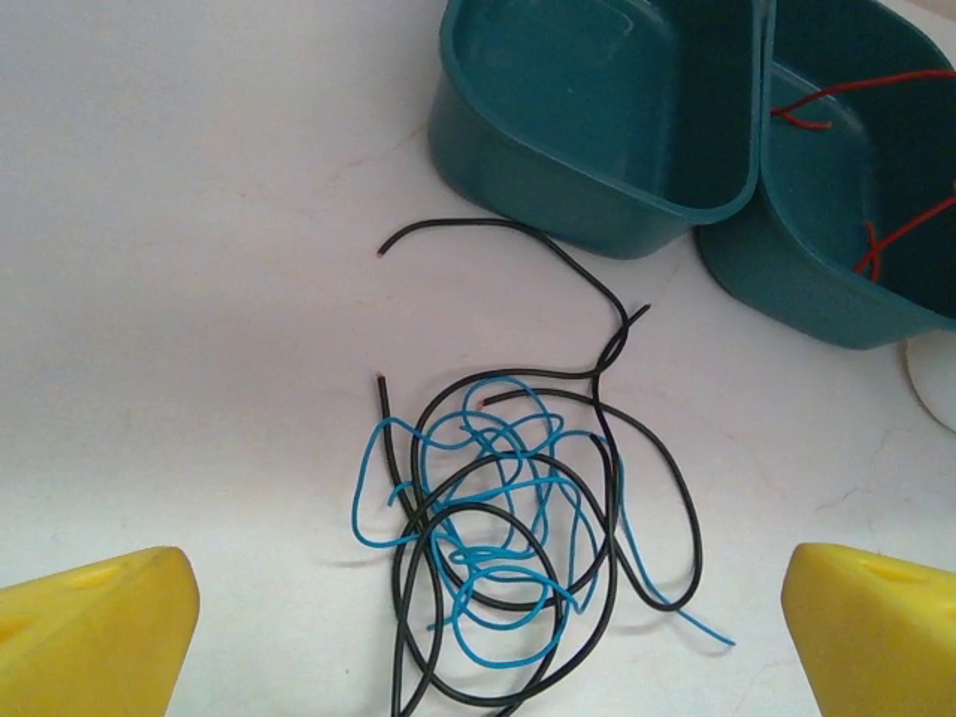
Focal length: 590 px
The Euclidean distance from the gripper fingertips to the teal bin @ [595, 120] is 0.316 meters.
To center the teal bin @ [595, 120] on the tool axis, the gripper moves 0.065 meters to the right and 0.049 meters up.
